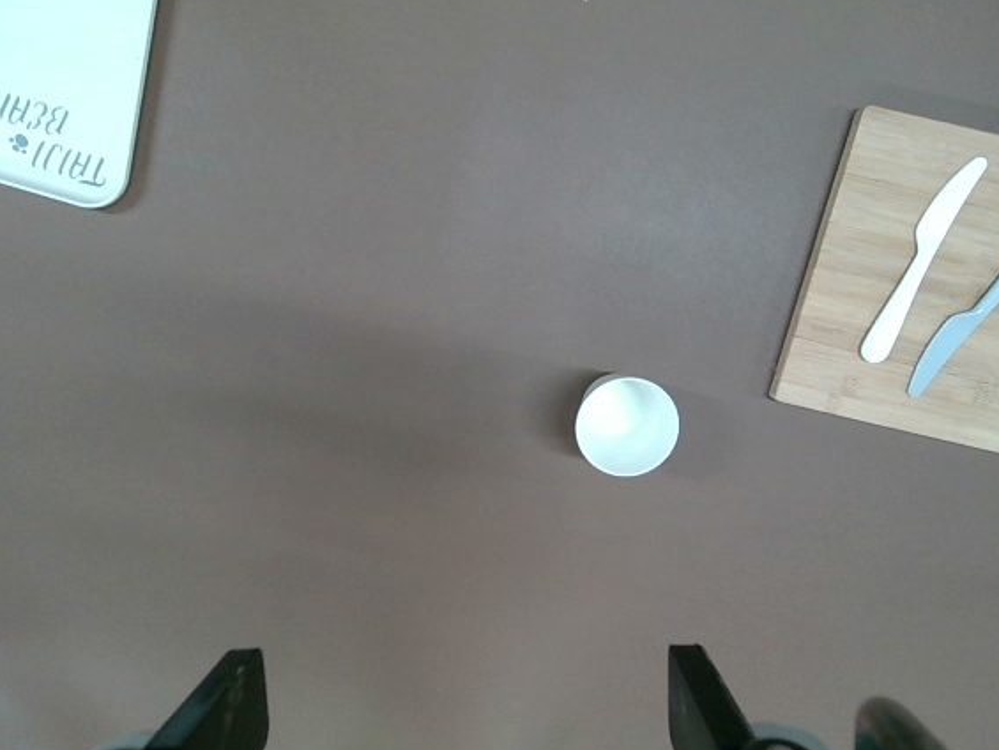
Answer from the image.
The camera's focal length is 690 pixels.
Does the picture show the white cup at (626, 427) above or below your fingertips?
Above.
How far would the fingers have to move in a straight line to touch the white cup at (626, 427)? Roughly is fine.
17 inches.
